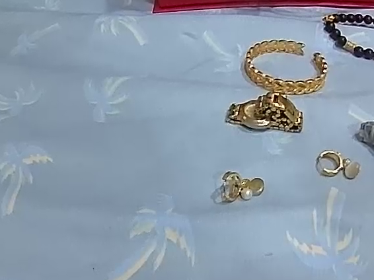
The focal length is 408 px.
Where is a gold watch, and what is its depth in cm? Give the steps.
Pixel: (265, 113)
Endpoints: (227, 109), (302, 112)
Apparent size = sqrt((302 - 227)^2 + (112 - 109)^2) = 75 px
True size: about 4.5 cm
Depth = focal length * true size / apparent size = 408 * 4.5 / 75 = 24.5 cm
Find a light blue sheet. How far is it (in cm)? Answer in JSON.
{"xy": [91, 229], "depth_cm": 20.6}
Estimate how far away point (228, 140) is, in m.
0.231
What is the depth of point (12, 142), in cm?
25.7
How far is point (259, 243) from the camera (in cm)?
18.8
